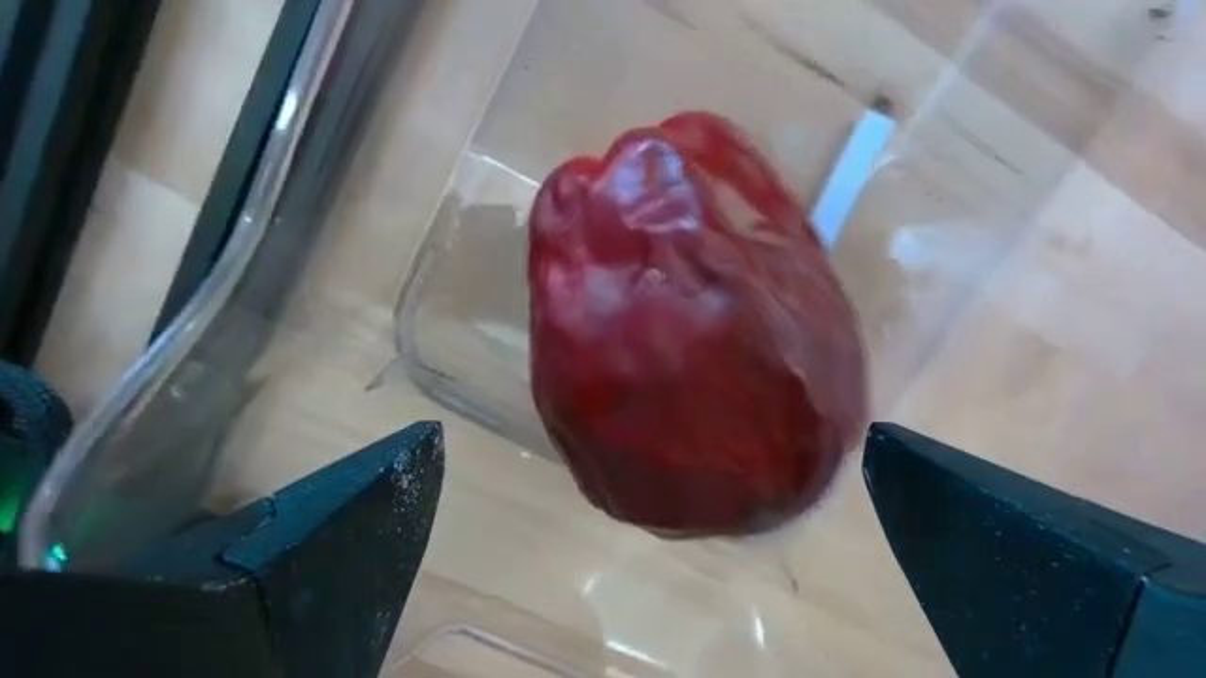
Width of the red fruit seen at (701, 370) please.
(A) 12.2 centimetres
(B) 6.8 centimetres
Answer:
(B) 6.8 centimetres
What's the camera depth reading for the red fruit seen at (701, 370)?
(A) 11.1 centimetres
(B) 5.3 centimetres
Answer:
(A) 11.1 centimetres
